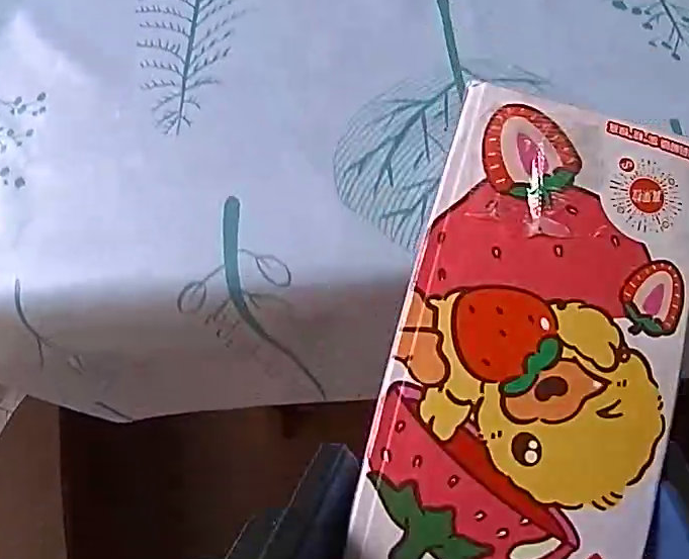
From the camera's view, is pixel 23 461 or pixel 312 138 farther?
pixel 23 461

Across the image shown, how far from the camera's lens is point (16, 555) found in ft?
1.973

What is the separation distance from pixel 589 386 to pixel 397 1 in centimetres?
20.8

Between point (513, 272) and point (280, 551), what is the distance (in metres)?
0.060

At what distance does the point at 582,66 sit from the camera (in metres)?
0.228

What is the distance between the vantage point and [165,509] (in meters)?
0.839

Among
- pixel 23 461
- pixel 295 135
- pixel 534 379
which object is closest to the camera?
pixel 534 379

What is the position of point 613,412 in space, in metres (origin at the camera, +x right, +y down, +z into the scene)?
(0.045, 0.023, 0.096)

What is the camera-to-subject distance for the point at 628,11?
0.238 m

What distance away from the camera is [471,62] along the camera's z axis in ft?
0.766

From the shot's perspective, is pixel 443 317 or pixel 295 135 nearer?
pixel 443 317

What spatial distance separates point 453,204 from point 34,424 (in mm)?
791

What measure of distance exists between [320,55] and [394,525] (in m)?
0.198

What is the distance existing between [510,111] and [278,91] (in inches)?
5.69

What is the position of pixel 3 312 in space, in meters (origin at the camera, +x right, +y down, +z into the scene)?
(-0.137, 0.011, 0.220)

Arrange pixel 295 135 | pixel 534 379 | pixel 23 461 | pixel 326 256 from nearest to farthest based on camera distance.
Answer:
pixel 534 379 < pixel 326 256 < pixel 295 135 < pixel 23 461

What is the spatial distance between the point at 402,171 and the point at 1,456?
2.083 ft

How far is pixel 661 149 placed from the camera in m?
0.107

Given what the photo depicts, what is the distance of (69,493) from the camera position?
0.778m

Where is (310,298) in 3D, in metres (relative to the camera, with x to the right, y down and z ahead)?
(-0.012, 0.006, 0.208)

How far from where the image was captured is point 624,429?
95mm

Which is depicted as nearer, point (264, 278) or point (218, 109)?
point (264, 278)

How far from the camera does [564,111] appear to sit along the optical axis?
0.111 meters
